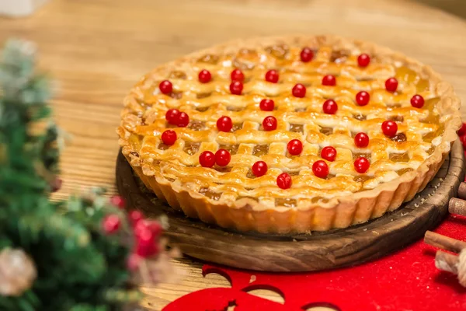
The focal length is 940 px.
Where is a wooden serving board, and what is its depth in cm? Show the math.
Pixel: (303, 243)
Opposite edges: (130, 206), (443, 218)
Span in pixels = sqrt((443 - 130)**2 + (218 - 206)**2) = 313 px
Actual span ~ 23.4 cm
Depth = focal length * actual span / span in pixels = 940 * 23.4 / 313 = 70.3 cm
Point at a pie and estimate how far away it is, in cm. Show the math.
Pixel: (290, 131)
Opposite edges: (119, 138), (460, 124)
Span in pixels = sqrt((460 - 119)**2 + (138 - 124)**2) = 341 px
Actual span ~ 28.5 cm
Depth = focal length * actual span / span in pixels = 940 * 28.5 / 341 = 78.6 cm
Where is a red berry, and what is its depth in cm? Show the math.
Pixel: (147, 227)
Opposite edges: (133, 229), (161, 227)
Span in pixels = sqrt((161 - 133)**2 + (229 - 227)**2) = 28 px
Actual span ~ 1.6 cm
Depth = focal length * actual span / span in pixels = 940 * 1.6 / 28 = 53.7 cm
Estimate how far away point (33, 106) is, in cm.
54.6
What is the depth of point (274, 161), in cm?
75.2
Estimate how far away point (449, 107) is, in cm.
79.5
